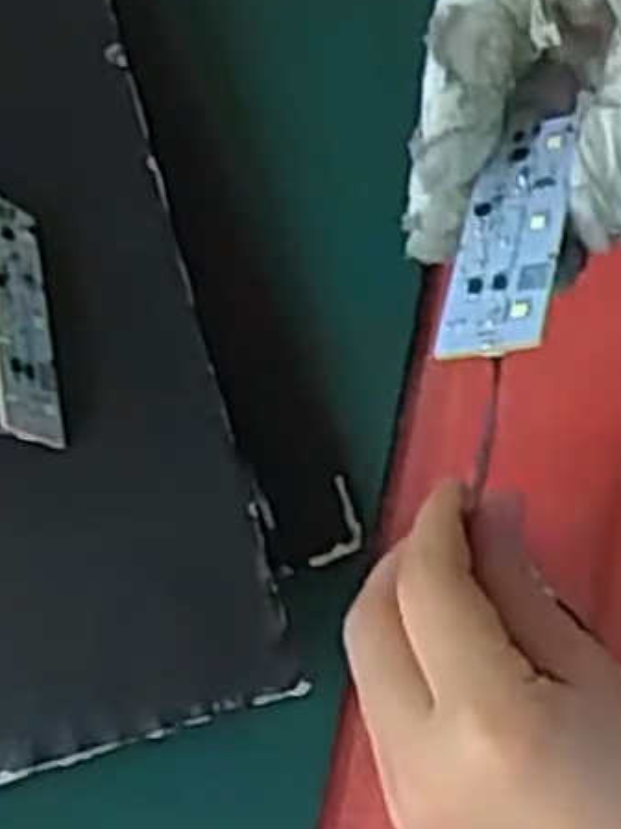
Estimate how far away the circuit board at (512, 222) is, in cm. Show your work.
Opposite edges: (542, 118), (484, 359)
Physical size ≈ 5.4 cm
Size in the image = √((542 − 484)² + (359 − 118)²) = 248 px
Focal length ≈ 1380 px
Depth = focal length × physical size ÷ size in the image = 1380 × 5.4 ÷ 248 = 30.0 cm
